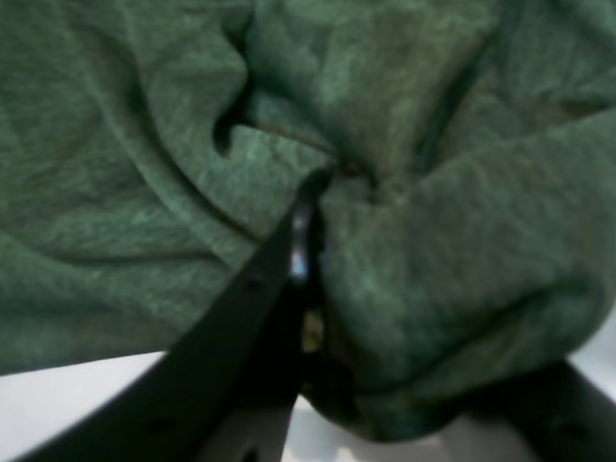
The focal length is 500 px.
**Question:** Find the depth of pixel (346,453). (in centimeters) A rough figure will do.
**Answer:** 16

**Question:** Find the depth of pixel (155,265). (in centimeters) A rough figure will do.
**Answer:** 15

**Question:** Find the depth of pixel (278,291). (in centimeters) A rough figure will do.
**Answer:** 8

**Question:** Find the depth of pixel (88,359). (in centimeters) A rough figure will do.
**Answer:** 17

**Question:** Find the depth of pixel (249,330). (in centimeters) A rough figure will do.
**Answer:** 7

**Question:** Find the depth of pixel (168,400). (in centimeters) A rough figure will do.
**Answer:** 6

